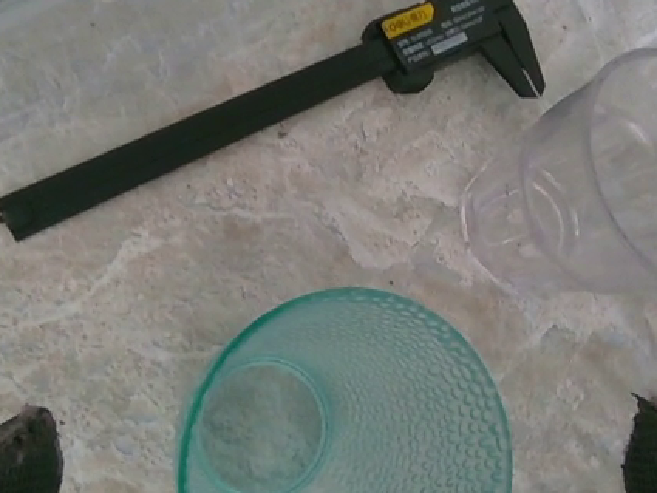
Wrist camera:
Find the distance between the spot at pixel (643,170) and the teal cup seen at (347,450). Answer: Approx. 17.2 centimetres
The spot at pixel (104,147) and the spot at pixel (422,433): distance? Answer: Approx. 14.9 centimetres
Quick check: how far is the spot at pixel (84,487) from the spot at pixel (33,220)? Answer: Approx. 9.0 centimetres
